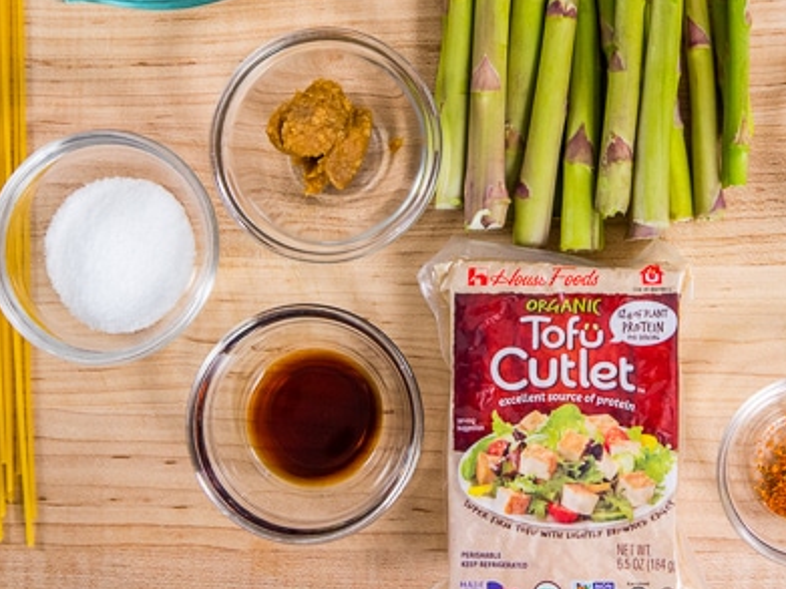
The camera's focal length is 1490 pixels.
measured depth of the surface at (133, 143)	0.44 meters
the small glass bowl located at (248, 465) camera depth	0.45 meters
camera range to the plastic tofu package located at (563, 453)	0.43 meters
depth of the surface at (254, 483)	0.45 meters
